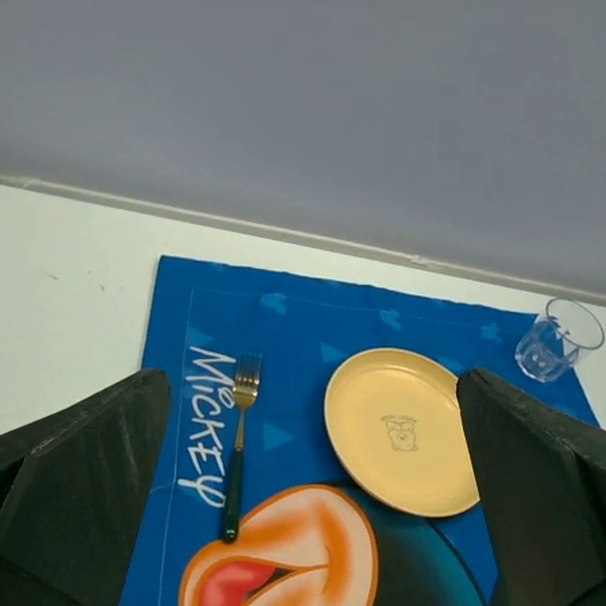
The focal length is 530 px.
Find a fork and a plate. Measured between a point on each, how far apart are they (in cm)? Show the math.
Fork: pixel (247, 369), depth ≈ 56.4 cm
Plate: pixel (392, 409), depth ≈ 59.1 cm
Gap in the image plane ≈ 16.4 cm
Depth gap = 59.1 − 56.4 = 2.7 cm
Distance = √(gap in the image plane² + depth gap²) = √(16.4² + 2.7²) = 16.6 cm
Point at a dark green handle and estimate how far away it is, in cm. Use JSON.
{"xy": [236, 470], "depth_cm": 48.9}
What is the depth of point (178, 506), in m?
0.458
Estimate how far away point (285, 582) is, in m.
0.446
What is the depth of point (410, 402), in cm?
60.5
